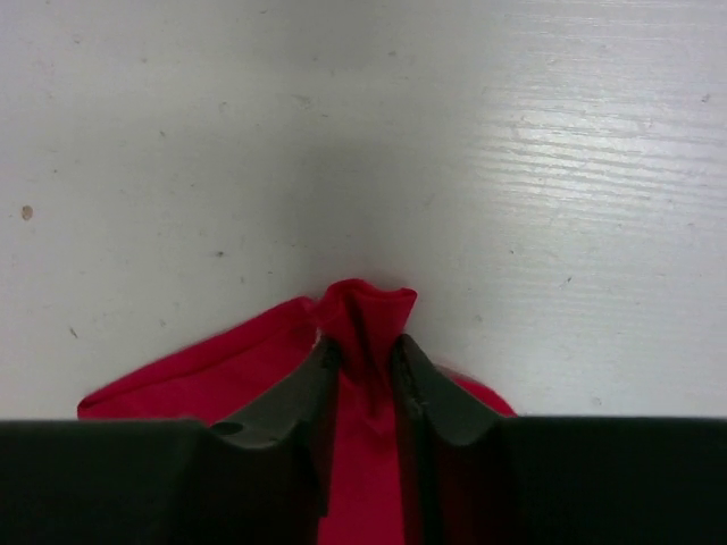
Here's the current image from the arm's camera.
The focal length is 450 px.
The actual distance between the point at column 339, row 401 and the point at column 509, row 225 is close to 0.076 m.
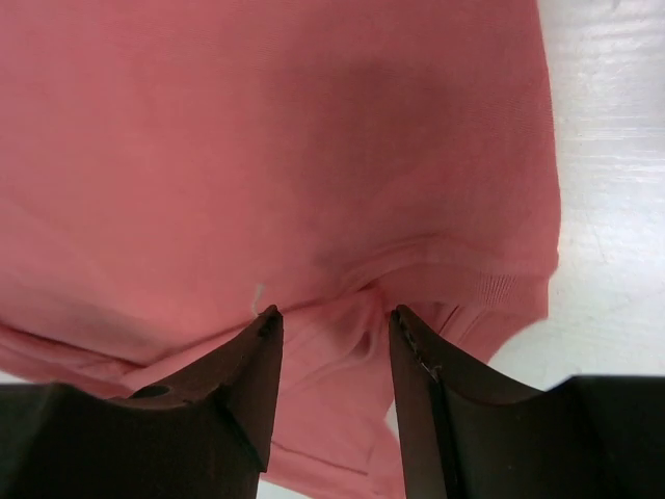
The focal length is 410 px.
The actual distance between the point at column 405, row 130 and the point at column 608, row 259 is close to 0.087 m.
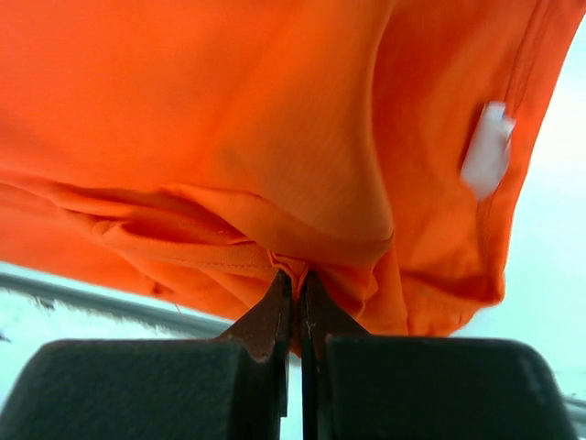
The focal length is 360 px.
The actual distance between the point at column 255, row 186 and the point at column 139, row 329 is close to 0.221 m.
